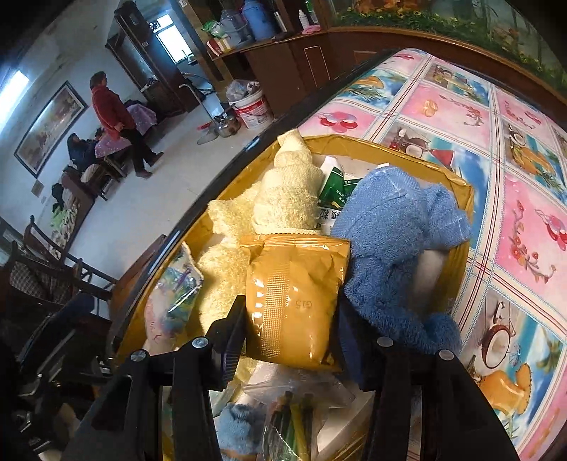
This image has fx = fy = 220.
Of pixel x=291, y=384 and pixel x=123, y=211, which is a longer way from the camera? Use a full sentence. Of pixel x=291, y=384 and pixel x=123, y=211, the one with the larger depth is pixel x=123, y=211.
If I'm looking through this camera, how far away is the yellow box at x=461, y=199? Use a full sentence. The yellow box at x=461, y=199 sits 11.4 cm from the camera.
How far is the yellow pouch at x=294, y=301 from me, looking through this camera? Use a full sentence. The depth of the yellow pouch at x=294, y=301 is 10.0 cm.
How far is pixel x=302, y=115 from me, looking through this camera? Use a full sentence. Relative to the camera, pixel x=302, y=115 sits at a depth of 27.1 cm.
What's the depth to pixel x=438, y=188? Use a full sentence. Measured from the camera, pixel x=438, y=188 is 12.3 cm away.
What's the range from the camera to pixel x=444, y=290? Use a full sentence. Pixel x=444, y=290 is at a depth of 10.0 cm.
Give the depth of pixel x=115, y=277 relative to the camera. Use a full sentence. From the viewpoint of this photo, pixel x=115, y=277 is 153.8 cm away.
